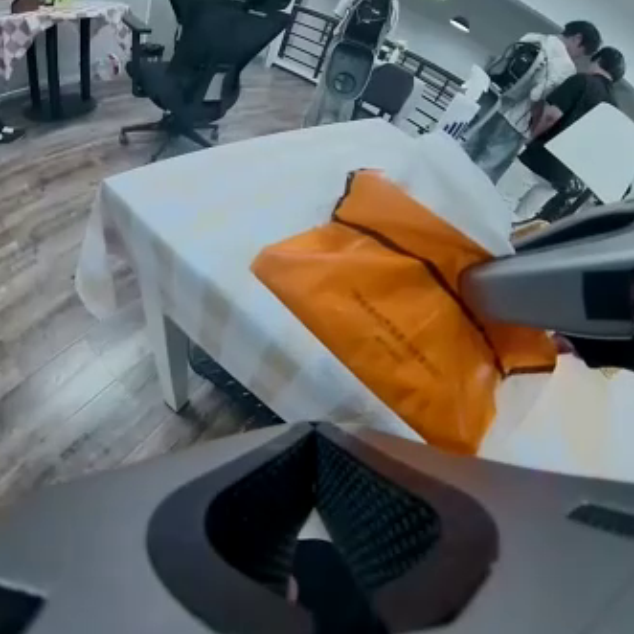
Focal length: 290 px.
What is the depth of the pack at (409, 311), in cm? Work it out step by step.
Real size ≈ 8.1 cm
Opposite edges: (350, 371), (477, 243)
Size in the image = √((477 − 350)² + (371 − 243)²) = 180 px
Depth = focal length × real size ÷ size in the image = 290 × 8.1 ÷ 180 = 13.1 cm
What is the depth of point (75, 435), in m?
0.59
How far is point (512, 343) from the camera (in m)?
0.12
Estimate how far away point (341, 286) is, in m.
0.13
